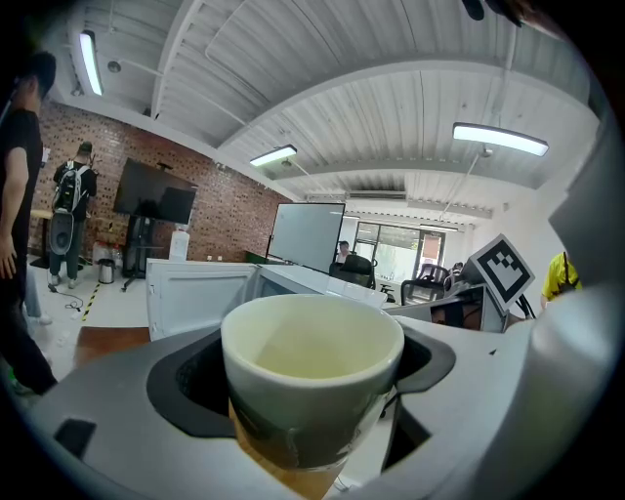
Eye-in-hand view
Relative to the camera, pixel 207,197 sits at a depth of 2.6 m.
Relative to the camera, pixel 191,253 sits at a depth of 2.5 m.
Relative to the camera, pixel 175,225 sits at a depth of 2.0 m.
